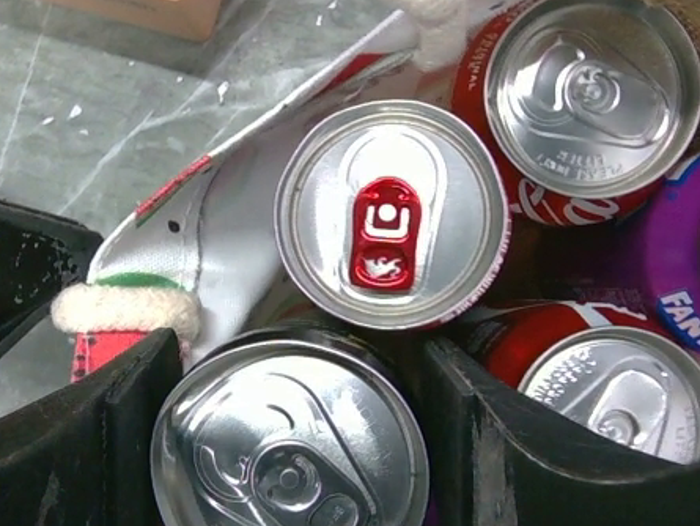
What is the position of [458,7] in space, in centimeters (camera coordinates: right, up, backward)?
(2.3, 5.4, -13.3)

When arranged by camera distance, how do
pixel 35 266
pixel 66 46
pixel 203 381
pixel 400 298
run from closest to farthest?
1. pixel 203 381
2. pixel 400 298
3. pixel 35 266
4. pixel 66 46

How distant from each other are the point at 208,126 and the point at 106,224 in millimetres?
63

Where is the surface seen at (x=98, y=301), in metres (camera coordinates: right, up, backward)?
(-0.060, -0.009, -0.144)

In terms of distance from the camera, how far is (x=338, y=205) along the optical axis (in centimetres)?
13.7

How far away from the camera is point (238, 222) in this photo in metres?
0.161

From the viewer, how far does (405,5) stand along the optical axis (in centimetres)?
12.7

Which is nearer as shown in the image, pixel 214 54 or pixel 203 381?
pixel 203 381

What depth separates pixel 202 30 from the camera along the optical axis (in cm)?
26.4

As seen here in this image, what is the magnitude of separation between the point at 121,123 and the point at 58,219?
0.377 feet

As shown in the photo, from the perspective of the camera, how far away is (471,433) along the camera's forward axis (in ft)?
0.353

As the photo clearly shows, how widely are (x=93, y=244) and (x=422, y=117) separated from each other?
10.1 centimetres

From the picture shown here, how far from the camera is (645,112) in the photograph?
15.7cm

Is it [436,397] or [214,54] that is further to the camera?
[214,54]

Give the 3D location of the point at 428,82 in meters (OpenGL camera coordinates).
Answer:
(0.021, 0.048, -0.168)

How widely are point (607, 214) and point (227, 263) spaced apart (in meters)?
0.101

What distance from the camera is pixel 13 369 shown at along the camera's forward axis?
10.64 inches

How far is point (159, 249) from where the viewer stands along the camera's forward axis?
0.506 feet

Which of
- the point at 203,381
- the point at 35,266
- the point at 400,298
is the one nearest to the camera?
the point at 203,381

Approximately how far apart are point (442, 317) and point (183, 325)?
0.063 meters

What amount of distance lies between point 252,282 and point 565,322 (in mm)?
83

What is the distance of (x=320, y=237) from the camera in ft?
0.446

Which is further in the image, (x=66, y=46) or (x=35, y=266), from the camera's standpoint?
(x=66, y=46)
